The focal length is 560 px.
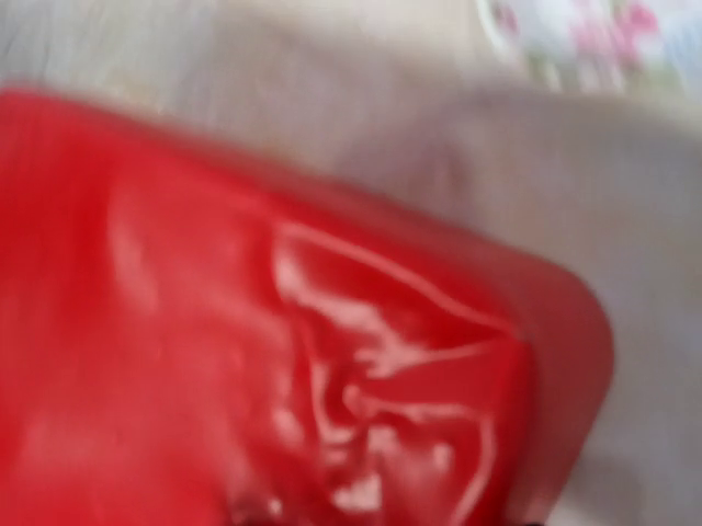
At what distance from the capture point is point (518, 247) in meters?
0.127

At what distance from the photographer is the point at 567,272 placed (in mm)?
120

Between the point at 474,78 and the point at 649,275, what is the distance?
0.211 feet

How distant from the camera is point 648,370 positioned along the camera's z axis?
0.355 feet

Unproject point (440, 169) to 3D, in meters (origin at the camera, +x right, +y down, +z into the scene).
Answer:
(0.024, -0.024, 0.140)

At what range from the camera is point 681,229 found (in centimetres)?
10.6

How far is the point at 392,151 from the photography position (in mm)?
149

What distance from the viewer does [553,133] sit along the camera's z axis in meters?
0.123

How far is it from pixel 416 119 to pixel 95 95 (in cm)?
17.7

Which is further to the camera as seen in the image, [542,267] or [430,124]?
[430,124]

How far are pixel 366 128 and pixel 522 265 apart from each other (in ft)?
0.197

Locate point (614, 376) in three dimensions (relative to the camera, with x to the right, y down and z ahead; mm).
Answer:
(58, 24, 112)

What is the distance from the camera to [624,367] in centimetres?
11.1

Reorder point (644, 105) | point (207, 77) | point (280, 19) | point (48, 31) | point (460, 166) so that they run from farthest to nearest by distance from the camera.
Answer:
point (48, 31) → point (207, 77) → point (280, 19) → point (460, 166) → point (644, 105)

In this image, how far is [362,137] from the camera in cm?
15.5

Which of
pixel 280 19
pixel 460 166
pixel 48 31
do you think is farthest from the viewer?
pixel 48 31

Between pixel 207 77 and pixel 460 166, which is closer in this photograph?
pixel 460 166

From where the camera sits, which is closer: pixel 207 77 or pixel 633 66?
pixel 633 66

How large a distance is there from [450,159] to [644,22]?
0.056 meters

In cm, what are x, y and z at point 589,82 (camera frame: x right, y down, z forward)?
(5.4, -4.0, 11.5)

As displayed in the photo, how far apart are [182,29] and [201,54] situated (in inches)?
0.80

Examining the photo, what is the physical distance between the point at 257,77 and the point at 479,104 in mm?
82

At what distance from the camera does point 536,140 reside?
0.125 meters
